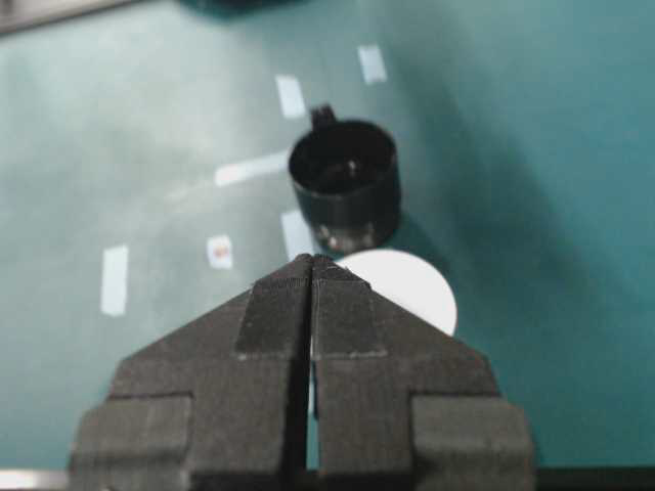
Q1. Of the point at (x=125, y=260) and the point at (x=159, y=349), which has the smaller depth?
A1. point at (x=159, y=349)

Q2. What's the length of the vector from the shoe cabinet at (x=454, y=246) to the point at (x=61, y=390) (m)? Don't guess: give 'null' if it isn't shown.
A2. null

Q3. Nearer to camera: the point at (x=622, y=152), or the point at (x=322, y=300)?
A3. point at (x=322, y=300)

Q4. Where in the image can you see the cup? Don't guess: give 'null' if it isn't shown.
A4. (x=353, y=199)

